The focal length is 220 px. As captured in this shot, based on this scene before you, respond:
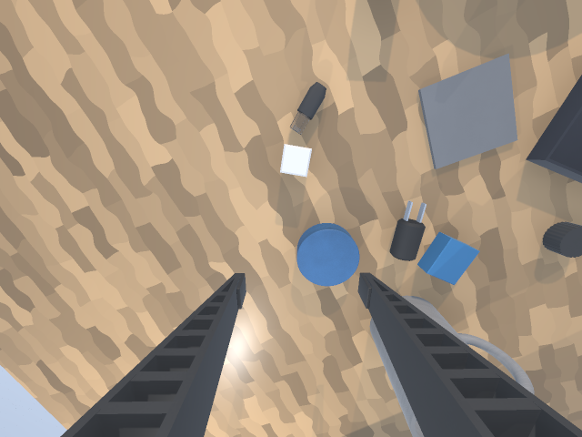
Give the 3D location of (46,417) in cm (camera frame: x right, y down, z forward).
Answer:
(-152.6, 124.2, 137.9)

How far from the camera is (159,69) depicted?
192 millimetres

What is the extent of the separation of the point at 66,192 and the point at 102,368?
0.235m

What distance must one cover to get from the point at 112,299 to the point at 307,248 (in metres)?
0.243

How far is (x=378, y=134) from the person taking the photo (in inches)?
7.92

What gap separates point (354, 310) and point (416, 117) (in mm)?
208

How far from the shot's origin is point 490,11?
17.4cm

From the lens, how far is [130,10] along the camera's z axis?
0.594 feet

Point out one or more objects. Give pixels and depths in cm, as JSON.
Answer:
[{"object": "tile", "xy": [469, 112], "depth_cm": 19.1}, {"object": "cylinder", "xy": [327, 254], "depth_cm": 21.3}, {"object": "cap", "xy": [564, 238], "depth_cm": 20.7}, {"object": "plug", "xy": [408, 235], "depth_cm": 20.4}, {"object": "block", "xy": [296, 160], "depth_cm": 18.7}]

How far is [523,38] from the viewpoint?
0.178 metres

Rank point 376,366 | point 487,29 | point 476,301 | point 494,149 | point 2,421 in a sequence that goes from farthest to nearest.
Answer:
point 2,421
point 376,366
point 476,301
point 494,149
point 487,29

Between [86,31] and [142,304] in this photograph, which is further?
[142,304]

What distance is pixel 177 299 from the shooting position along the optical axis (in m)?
0.258

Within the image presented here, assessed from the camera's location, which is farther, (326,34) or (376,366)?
(376,366)

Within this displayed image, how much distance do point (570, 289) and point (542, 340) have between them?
2.76 inches

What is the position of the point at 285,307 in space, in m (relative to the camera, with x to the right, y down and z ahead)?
(-0.006, 0.103, 0.256)

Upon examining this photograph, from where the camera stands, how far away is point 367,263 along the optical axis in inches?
9.35

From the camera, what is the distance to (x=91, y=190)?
0.225 m
